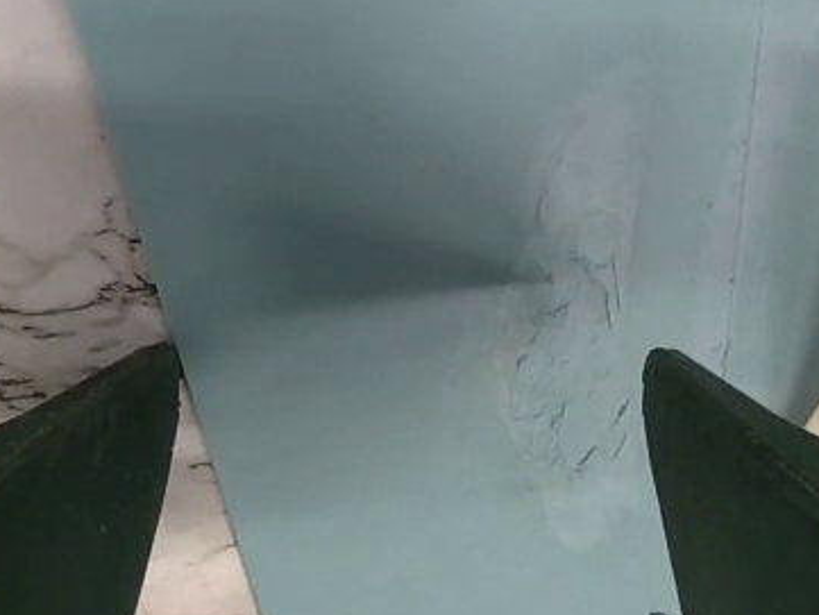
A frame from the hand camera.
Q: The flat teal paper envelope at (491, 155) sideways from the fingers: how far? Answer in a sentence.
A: Compared with the fingertips, the flat teal paper envelope at (491, 155) sits off to the side by 0.014m to the right.
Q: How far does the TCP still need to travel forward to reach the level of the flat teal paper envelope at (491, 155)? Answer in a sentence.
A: The remaining forward travel before the fingers are even with the flat teal paper envelope at (491, 155) is 0.030m.
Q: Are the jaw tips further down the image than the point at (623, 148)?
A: Yes.
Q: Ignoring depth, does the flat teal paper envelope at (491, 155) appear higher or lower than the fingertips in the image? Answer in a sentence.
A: The flat teal paper envelope at (491, 155) is higher in the image.
